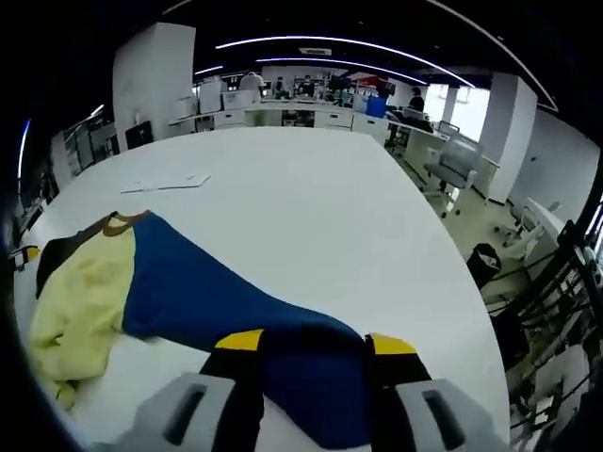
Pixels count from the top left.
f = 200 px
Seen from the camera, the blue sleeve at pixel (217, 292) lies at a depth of 16.5 cm.
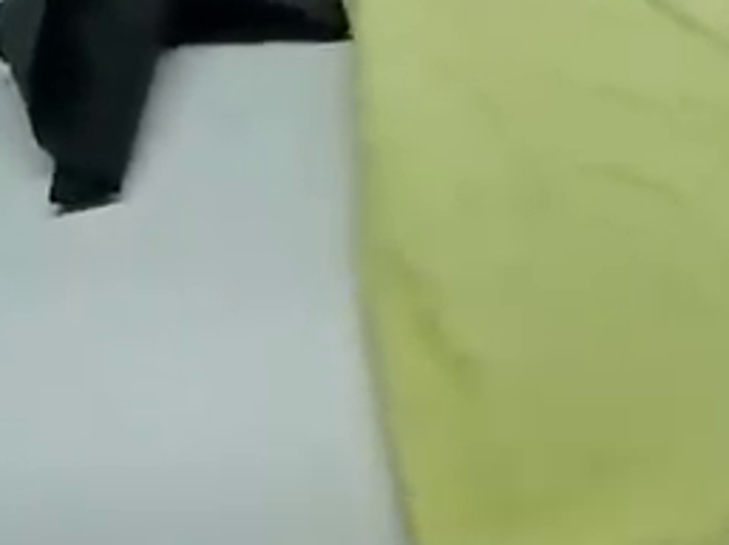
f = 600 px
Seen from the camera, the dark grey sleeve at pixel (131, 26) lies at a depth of 21.1 cm.
